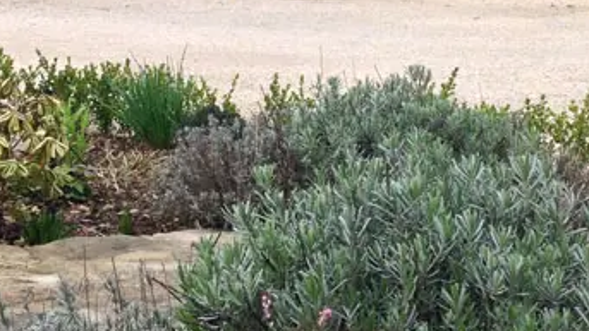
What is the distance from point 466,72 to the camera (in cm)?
823

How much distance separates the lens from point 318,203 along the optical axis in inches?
94.2

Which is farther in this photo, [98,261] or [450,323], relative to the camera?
[98,261]

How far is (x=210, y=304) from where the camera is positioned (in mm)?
2097

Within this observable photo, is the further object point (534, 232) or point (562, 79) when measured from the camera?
point (562, 79)

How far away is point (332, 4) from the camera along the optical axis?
15.1m

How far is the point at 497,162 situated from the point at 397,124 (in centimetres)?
69

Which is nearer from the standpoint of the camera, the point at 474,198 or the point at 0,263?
the point at 474,198

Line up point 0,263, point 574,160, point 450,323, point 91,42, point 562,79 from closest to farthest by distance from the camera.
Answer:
1. point 450,323
2. point 0,263
3. point 574,160
4. point 562,79
5. point 91,42

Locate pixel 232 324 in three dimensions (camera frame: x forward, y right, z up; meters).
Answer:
(2.10, -0.11, -0.29)

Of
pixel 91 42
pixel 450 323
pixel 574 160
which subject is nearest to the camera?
pixel 450 323

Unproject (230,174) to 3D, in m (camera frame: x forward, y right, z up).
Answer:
(3.83, -0.21, -0.03)

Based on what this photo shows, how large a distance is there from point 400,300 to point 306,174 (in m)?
1.83

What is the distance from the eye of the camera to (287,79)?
7518 millimetres

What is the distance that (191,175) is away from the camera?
384 centimetres

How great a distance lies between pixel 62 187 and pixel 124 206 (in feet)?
0.77

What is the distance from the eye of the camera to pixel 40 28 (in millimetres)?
10950

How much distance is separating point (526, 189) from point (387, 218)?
13.9 inches

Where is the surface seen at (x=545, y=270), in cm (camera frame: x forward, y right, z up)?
(205, 45, -19)

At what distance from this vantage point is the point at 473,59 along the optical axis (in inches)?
360

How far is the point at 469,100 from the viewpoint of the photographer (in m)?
6.79

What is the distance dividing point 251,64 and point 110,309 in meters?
6.08

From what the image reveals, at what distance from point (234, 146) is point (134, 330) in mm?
1856
